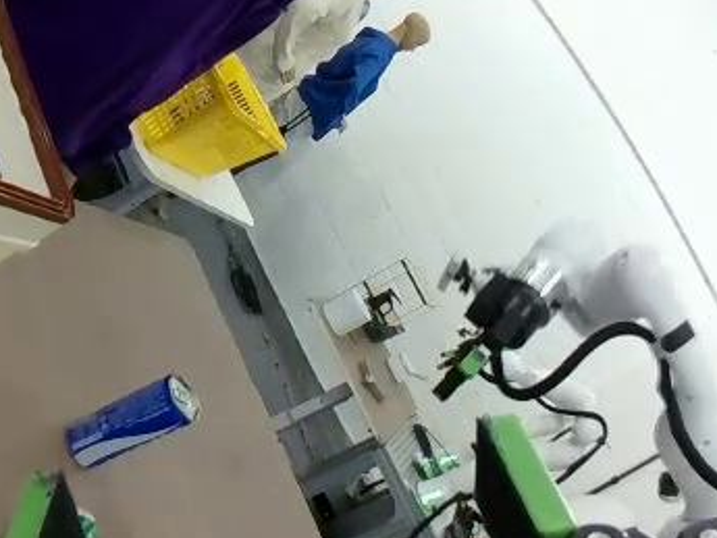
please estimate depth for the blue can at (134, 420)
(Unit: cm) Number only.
64.3

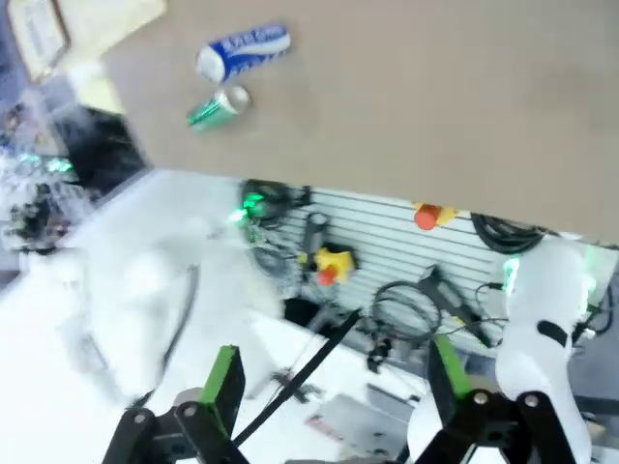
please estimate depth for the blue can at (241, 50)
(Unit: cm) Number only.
35.7

